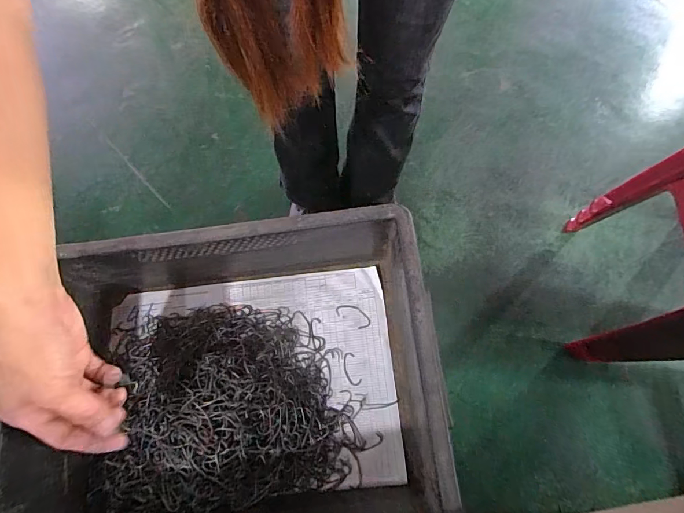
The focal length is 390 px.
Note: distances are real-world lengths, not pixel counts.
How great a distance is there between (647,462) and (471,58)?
1.08 meters

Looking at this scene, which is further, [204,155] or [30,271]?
[204,155]

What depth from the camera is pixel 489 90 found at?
42.01 inches

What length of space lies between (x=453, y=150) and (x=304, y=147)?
0.41 m

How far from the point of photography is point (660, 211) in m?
0.92

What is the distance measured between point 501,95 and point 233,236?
100.8 centimetres

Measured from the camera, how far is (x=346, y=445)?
14.52 inches

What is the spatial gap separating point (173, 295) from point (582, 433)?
86.7cm

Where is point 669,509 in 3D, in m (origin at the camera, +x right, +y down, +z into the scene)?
(0.197, 0.152, 0.232)

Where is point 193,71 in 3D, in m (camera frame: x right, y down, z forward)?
(-0.420, -0.523, 1.090)

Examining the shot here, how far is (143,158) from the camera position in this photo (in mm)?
1026

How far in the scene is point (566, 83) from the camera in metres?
1.07

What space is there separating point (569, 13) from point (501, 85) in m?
0.37

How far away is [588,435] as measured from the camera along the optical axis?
2.673ft

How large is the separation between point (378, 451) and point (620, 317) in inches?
30.79

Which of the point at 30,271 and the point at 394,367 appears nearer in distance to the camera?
the point at 30,271

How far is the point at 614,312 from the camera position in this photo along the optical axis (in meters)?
0.88

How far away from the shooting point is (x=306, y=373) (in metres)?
0.39

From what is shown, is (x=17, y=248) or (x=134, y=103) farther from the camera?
(x=134, y=103)

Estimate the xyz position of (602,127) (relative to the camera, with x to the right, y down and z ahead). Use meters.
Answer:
(0.692, -0.343, 1.023)

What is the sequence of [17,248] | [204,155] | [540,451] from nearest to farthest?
[17,248] < [540,451] < [204,155]

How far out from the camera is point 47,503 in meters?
0.31

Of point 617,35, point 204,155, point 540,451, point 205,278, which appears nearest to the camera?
point 205,278
